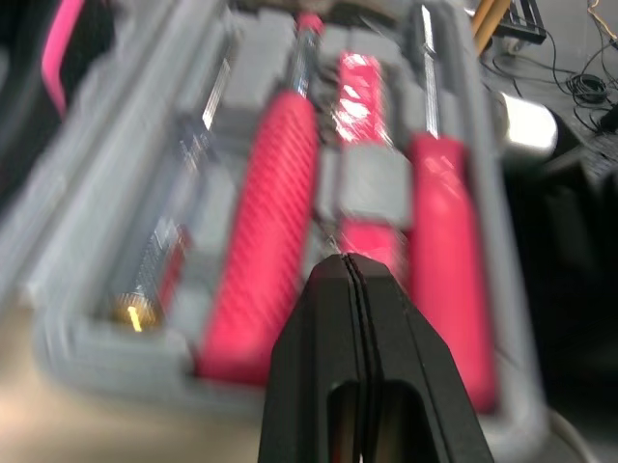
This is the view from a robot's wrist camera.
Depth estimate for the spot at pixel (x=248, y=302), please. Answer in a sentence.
Its depth is about 9.8cm.

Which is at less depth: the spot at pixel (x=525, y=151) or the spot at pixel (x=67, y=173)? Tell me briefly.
Looks like the spot at pixel (x=67, y=173).

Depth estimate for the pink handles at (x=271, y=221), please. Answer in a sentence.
The depth is 10.9cm.

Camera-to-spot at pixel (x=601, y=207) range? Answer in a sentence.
I'd say 19.5cm.

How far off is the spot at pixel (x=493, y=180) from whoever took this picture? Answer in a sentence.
It's 13.9cm away.

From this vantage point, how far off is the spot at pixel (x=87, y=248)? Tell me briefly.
About 10.2cm from the camera.

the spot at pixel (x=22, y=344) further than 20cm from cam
No

